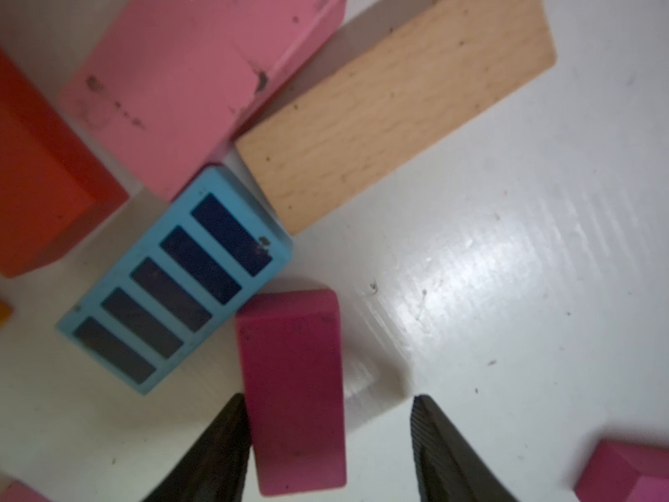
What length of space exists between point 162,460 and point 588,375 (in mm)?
157

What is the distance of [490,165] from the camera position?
0.080 metres

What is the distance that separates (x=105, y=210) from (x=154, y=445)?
7.7 centimetres

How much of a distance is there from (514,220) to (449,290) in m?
0.028

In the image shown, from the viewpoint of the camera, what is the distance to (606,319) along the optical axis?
0.321ft

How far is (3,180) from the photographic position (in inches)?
2.39

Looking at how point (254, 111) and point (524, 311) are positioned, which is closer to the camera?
point (254, 111)

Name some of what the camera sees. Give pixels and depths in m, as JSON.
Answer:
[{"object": "magenta block", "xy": [291, 381], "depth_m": 0.078}, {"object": "striped block", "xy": [176, 277], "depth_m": 0.069}]

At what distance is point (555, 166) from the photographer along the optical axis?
0.268 ft

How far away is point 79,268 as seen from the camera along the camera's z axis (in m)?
0.079

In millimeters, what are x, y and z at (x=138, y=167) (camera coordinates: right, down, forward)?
(-44, -17, 62)

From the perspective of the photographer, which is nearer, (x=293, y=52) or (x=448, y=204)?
(x=293, y=52)

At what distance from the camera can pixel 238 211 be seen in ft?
0.217

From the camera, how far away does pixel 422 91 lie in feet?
0.209

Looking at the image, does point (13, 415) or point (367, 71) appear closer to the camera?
point (367, 71)

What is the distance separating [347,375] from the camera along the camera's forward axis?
0.316 ft

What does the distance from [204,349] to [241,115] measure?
67 mm

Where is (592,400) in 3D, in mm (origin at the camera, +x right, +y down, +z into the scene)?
(99, 53, 108)
